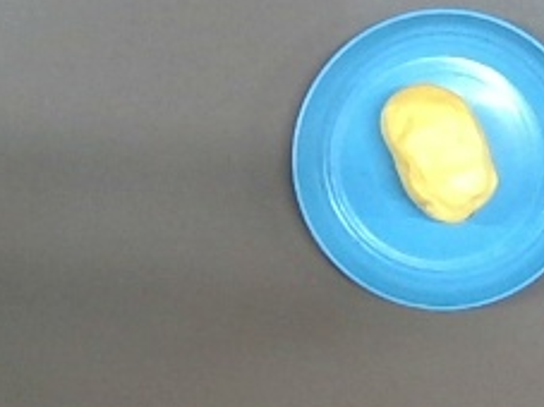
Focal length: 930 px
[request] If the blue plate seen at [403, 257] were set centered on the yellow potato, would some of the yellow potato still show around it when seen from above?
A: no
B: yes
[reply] A
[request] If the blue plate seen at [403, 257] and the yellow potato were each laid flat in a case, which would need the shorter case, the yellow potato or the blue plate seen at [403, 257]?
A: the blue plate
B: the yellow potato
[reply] B
